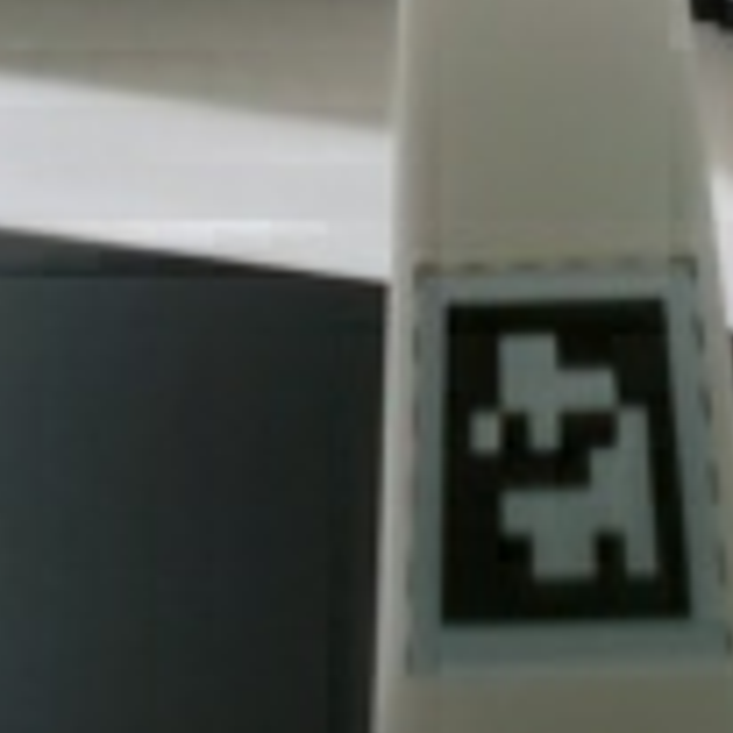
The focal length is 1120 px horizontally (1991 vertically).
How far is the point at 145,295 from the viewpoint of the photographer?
0.888 ft

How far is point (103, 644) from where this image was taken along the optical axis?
32.1 centimetres

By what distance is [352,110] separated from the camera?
8.41 inches

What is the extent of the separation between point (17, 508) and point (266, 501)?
0.214 ft

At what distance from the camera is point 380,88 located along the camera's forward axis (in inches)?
8.48

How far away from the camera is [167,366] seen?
0.278 m

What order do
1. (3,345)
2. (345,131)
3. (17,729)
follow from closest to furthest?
(345,131)
(3,345)
(17,729)

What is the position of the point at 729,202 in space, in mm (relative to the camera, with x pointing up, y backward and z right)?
(17, -204, 68)

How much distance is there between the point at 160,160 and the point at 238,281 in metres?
0.047

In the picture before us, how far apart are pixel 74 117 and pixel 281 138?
0.125ft

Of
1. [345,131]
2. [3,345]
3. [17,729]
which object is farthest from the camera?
[17,729]

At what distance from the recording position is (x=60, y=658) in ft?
1.068

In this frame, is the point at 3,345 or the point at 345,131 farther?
the point at 3,345

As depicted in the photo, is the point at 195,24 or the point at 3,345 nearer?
the point at 195,24

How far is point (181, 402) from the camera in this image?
0.282 metres

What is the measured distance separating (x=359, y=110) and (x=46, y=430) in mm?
116

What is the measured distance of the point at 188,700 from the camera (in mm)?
327

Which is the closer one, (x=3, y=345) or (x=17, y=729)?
(x=3, y=345)

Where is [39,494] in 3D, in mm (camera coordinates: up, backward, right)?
(-18, -301, -83)

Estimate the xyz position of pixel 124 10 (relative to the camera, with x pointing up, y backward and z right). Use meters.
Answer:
(0.038, -0.221, -0.045)

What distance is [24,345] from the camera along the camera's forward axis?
28.2 centimetres

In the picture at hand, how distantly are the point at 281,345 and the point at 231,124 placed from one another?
2.38 inches
